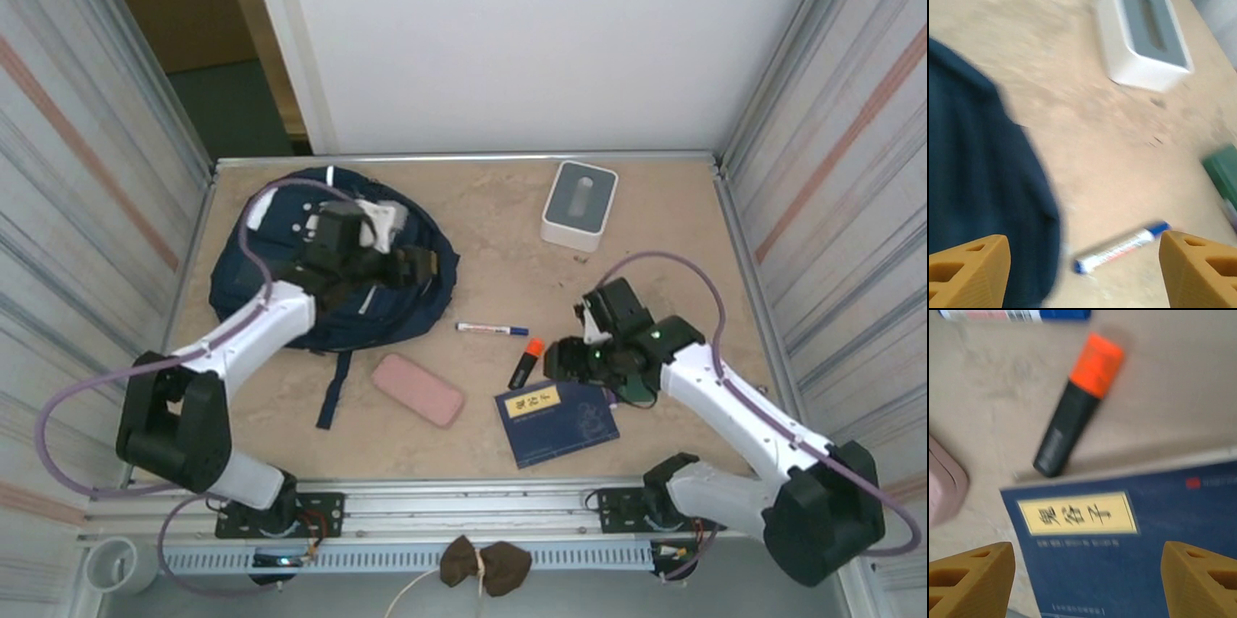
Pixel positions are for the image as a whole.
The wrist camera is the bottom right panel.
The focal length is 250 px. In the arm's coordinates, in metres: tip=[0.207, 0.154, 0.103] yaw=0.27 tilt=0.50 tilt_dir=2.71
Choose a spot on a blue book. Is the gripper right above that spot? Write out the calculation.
Blue book: at (1152, 534)
Spot straight below the gripper: (1133, 499)
Gap right in the image ≈ 0.012 m
Gap up in the image ≈ -0.025 m
Image right, in the arm's axes = (cos(yaw), sin(yaw)) = (cos(0.27), sin(0.27)) = (0.964, 0.267)
Image up, in the arm's axes = (-sin(yaw), cos(yaw)) = (-0.267, 0.964)
Move = gap right × image right + gap up × image up = 0.012 × (0.964, 0.267) + (-0.025) × (-0.267, 0.964) = (0.018, -0.021) m
Target = tip + move = (0.207, 0.154) + (0.018, -0.021) = (0.225, 0.133) m
Distance to move = √(0.018² + (-0.021)²) = 0.028 m
Lined up (within 0.02 m)? 0.028 ≥ 0.02, so no
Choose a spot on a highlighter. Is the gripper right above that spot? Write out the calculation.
Highlighter: at (1078, 403)
Spot straight below the gripper: (1133, 499)
Gap right in the image ≈ -0.039 m
Gap up in the image ≈ 0.062 m
Image right, in the arm's axes = (cos(yaw), sin(yaw)) = (cos(0.27), sin(0.27)) = (0.964, 0.267)
Image up, in the arm's axes = (-sin(yaw), cos(yaw)) = (-0.267, 0.964)
Move = gap right × image right + gap up × image up = -0.039 × (0.964, 0.267) + 0.062 × (-0.267, 0.964) = (-0.054, 0.049) m
Target = tip + move = (0.207, 0.154) + (-0.054, 0.049) = (0.153, 0.203) m
Distance to move = √((-0.054)² + 0.049²) = 0.073 m
Lined up (within 0.02 m)? 0.073 ≥ 0.02, so no
